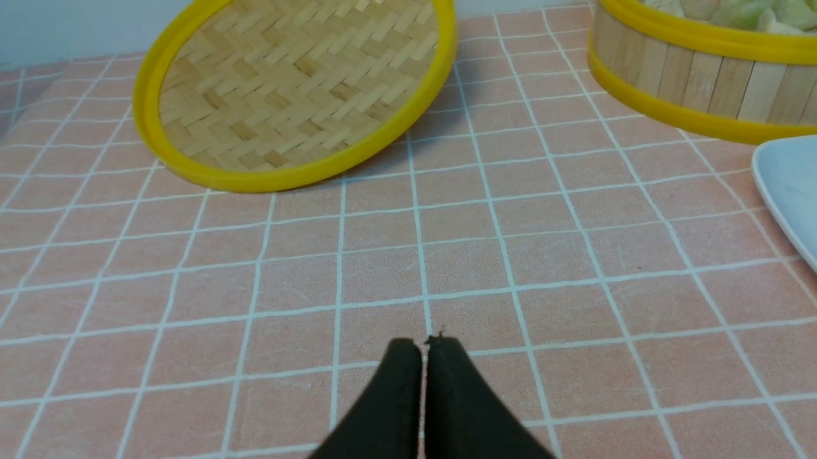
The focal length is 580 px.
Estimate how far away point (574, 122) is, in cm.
42.2
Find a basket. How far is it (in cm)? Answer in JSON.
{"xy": [719, 80], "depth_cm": 37.0}
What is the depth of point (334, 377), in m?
0.276
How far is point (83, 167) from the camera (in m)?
0.434
